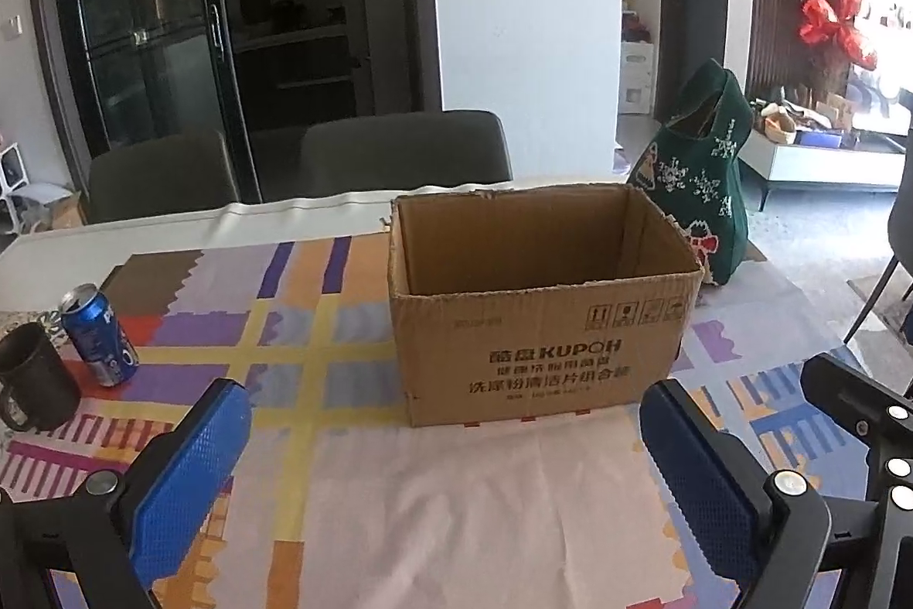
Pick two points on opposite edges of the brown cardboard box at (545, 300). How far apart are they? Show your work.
True span ≈ 20.4 cm
Edge pixels: (539, 189), (553, 413)
Span in the image = √((553 − 539)² + (413 − 189)²) = 224 px
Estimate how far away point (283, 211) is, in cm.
77.3
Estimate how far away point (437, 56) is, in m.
1.404
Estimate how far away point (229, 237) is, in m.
0.710
